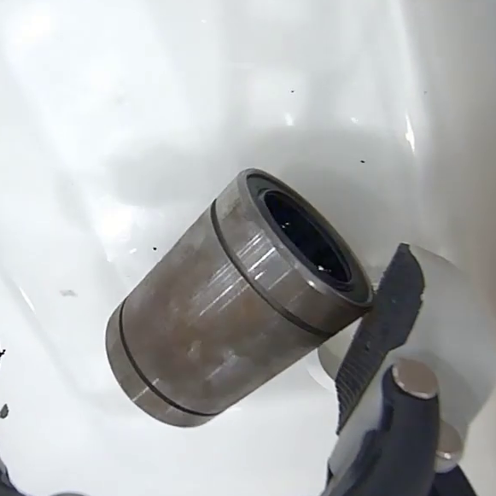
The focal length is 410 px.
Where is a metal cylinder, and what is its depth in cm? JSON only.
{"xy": [222, 311], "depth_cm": 10.6}
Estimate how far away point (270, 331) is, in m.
0.105
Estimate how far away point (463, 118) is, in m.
0.111
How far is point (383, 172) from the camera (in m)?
0.124
